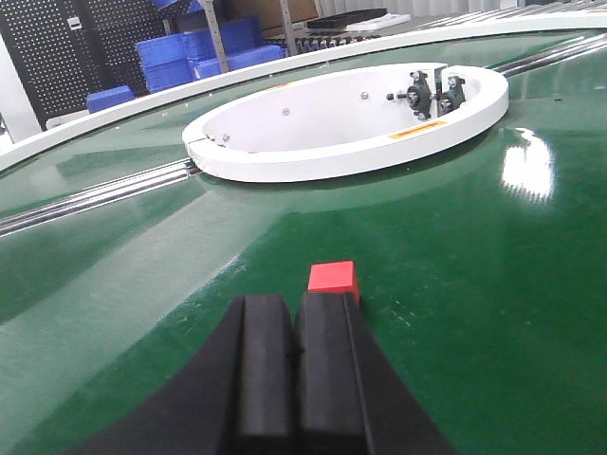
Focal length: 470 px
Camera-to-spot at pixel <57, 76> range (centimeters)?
around 402.8 cm
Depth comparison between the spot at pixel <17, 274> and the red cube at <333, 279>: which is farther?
the spot at pixel <17, 274>
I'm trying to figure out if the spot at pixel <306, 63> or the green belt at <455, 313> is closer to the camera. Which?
the green belt at <455, 313>
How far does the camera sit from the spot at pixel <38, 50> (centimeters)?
around 391.5 cm
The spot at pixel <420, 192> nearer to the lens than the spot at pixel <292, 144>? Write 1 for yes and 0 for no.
1
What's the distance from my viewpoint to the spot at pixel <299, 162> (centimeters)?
around 63.4 cm
